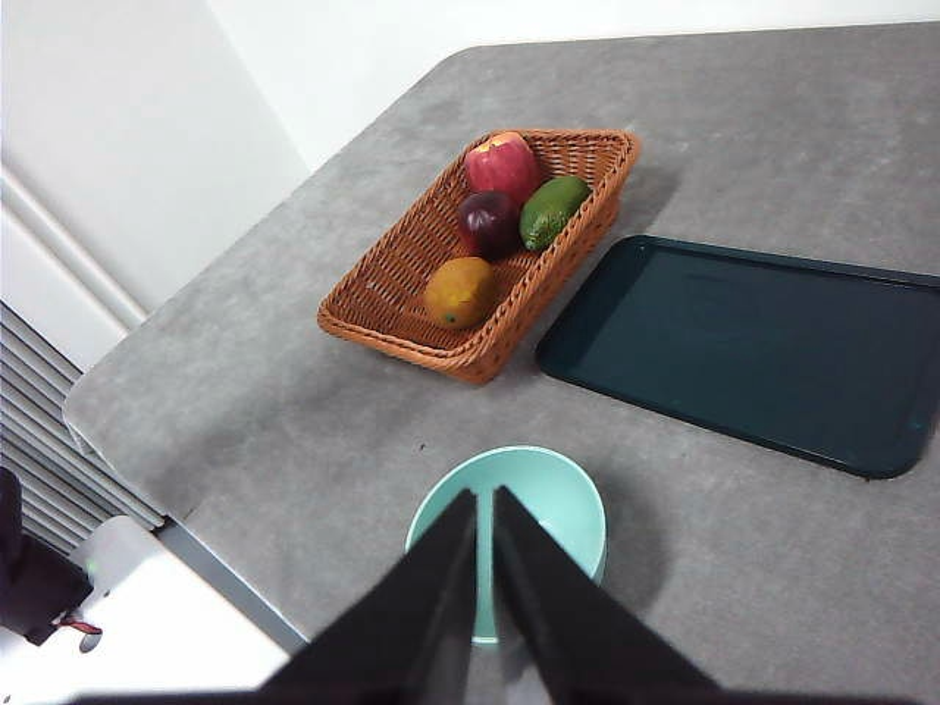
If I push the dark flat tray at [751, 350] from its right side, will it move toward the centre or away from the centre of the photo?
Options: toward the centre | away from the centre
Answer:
toward the centre
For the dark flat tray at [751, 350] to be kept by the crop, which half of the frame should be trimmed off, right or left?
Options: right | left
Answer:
left
